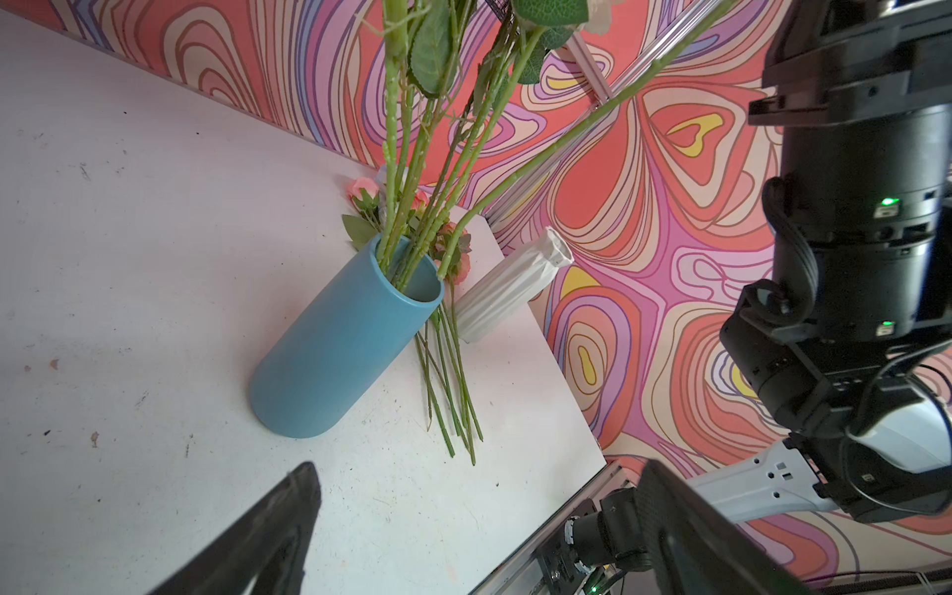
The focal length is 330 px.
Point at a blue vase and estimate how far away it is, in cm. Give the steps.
Position in the image: (362, 321)
Edge pixels: (308, 306), (382, 372)
Size in the image = sqrt((382 - 308)**2 + (372 - 306)**2) = 99 px
Physical size ~ 8.0 cm
Distance from the camera = focal length * physical size / size in the image = 330 * 8.0 / 99 = 26.7 cm
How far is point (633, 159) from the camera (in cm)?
81.9
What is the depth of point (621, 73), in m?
0.832
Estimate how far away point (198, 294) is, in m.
0.348
